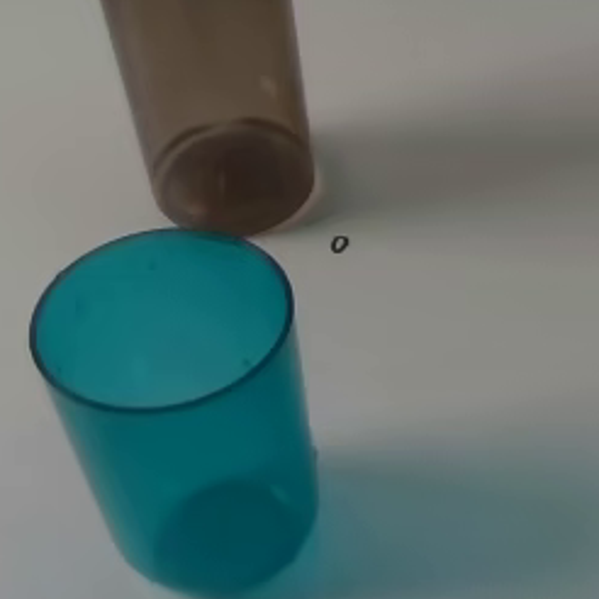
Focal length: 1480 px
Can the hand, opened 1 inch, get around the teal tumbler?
no

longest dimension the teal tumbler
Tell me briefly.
Looks like 4.2 inches.

